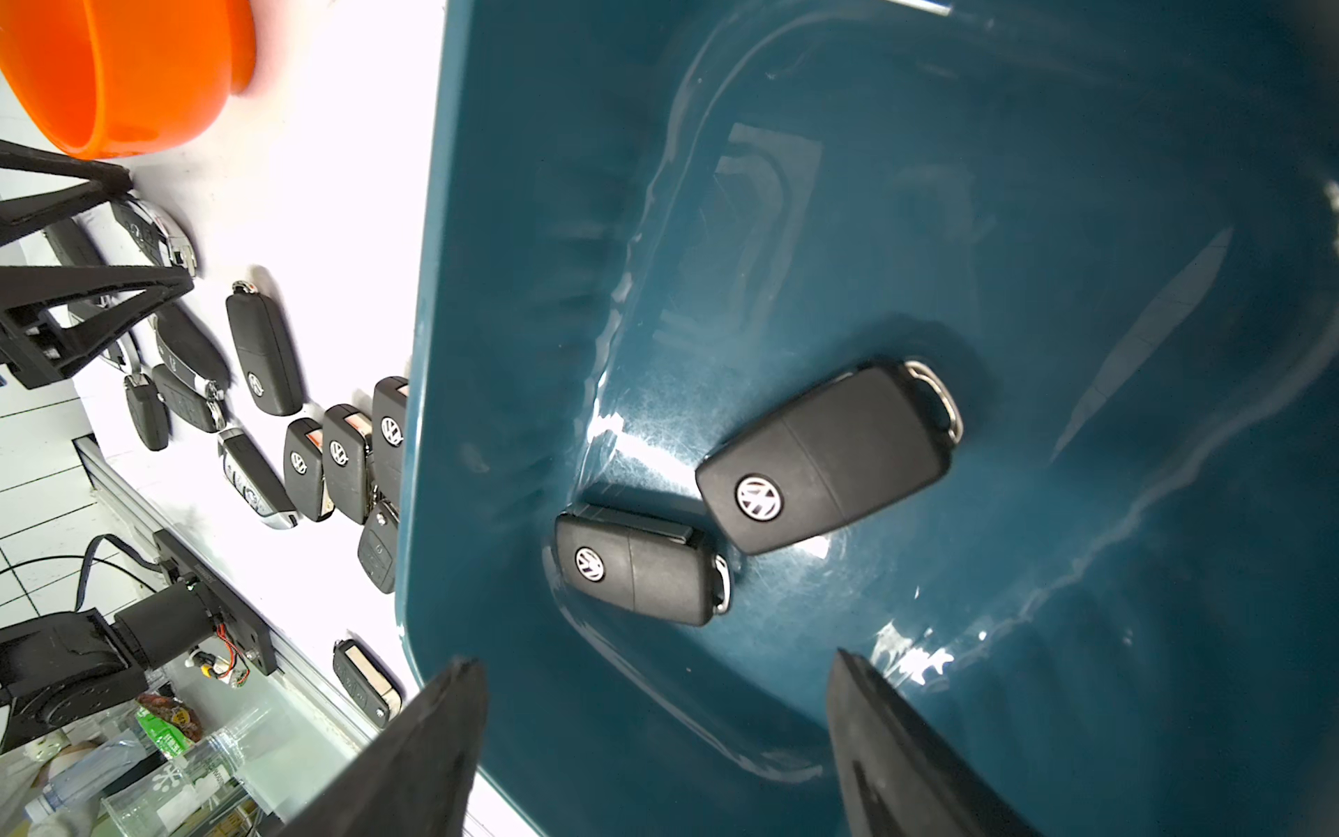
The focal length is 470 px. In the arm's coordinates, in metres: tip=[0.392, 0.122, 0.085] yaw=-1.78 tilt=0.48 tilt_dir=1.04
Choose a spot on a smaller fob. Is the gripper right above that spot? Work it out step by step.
Smaller fob: at (392, 388)
Spot straight below the gripper: (732, 545)
Gap right in the picture ≈ -0.162 m
Gap up in the picture ≈ 0.024 m
Picture right, in the arm's axes = (cos(yaw), sin(yaw)) = (cos(-1.78), sin(-1.78)) = (-0.208, -0.978)
Picture up, in the arm's axes = (-sin(yaw), cos(yaw)) = (0.978, -0.208)
Move = gap right × picture right + gap up × picture up = -0.162 × (-0.208, -0.978) + 0.024 × (0.978, -0.208) = (0.057, 0.153) m
Goal = tip + move = (0.392, 0.122) + (0.057, 0.153) = (0.449, 0.275) m
Length of the move = √(0.057² + 0.153²) = 0.163 m
Lined up (within 0.02 m)? 0.163 ≥ 0.02, so no
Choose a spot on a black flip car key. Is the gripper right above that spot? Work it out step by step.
Black flip car key: at (848, 448)
Spot straight below the gripper: (732, 545)
Gap right in the picture ≈ 0.028 m
Gap up in the picture ≈ 0.035 m
Picture right, in the arm's axes = (cos(yaw), sin(yaw)) = (cos(-1.78), sin(-1.78)) = (-0.208, -0.978)
Picture up, in the arm's axes = (-sin(yaw), cos(yaw)) = (0.978, -0.208)
Move = gap right × picture right + gap up × picture up = 0.028 × (-0.208, -0.978) + 0.035 × (0.978, -0.208) = (0.028, -0.035) m
Goal = tip + move = (0.392, 0.122) + (0.028, -0.035) = (0.420, 0.087) m
Length of the move = √(0.028² + (-0.035)²) = 0.045 m
Lined up (within 0.02 m)? 0.045 ≥ 0.02, so no
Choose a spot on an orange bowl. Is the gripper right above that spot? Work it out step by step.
Orange bowl: at (123, 74)
Spot straight below the gripper: (732, 545)
Gap right in the picture ≈ -0.206 m
Gap up in the picture ≈ 0.131 m
Picture right, in the arm's axes = (cos(yaw), sin(yaw)) = (cos(-1.78), sin(-1.78)) = (-0.208, -0.978)
Picture up, in the arm's axes = (-sin(yaw), cos(yaw)) = (0.978, -0.208)
Move = gap right × picture right + gap up × picture up = -0.206 × (-0.208, -0.978) + 0.131 × (0.978, -0.208) = (0.171, 0.174) m
Goal = tip + move = (0.392, 0.122) + (0.171, 0.174) = (0.563, 0.296) m
Length of the move = √(0.171² + 0.174²) = 0.244 m
Lined up (within 0.02 m)? 0.244 ≥ 0.02, so no
